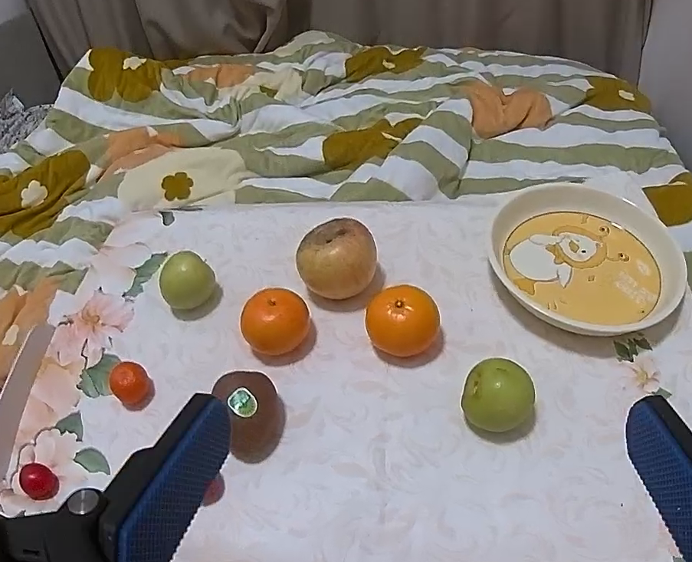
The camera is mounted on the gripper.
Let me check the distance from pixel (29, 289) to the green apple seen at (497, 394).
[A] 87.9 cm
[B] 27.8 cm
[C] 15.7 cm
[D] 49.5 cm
A
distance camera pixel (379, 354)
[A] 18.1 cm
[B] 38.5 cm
B
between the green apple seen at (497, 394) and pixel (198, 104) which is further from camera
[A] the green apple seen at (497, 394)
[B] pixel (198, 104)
B
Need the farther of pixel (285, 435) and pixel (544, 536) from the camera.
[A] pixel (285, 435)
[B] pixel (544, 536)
A
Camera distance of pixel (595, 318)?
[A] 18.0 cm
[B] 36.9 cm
B
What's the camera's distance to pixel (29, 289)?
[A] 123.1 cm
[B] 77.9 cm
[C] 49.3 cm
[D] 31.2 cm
B
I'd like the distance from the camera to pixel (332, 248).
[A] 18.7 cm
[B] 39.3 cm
B
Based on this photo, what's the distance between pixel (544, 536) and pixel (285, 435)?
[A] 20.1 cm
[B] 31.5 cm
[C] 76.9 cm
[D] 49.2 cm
A
